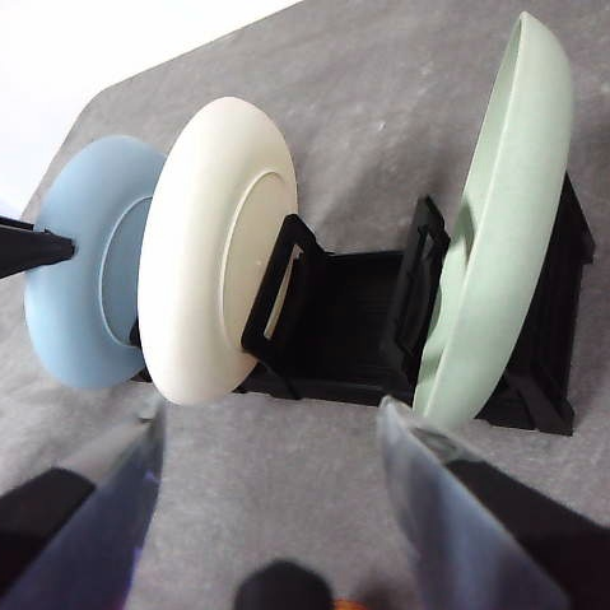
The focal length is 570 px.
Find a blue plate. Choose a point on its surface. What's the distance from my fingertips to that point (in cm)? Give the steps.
Where the fingertips would meet: at (274, 414), depth ≈ 13.4 cm
Blue plate: at (82, 298), depth ≈ 38.8 cm
Forward = object depth - fingertip depth = 38.8 - 13.4 = 25.4 cm
Right of the fingertips ≈ -13.0 cm
Down from the fingertips ≈ -2.9 cm
Straight-line distance = √(forward² + right² + down²) = √(25.4² + (-13.0)² + (-2.9)²) = 28.7 cm
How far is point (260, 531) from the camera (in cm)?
37.5
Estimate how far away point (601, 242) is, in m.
0.341
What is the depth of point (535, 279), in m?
0.202
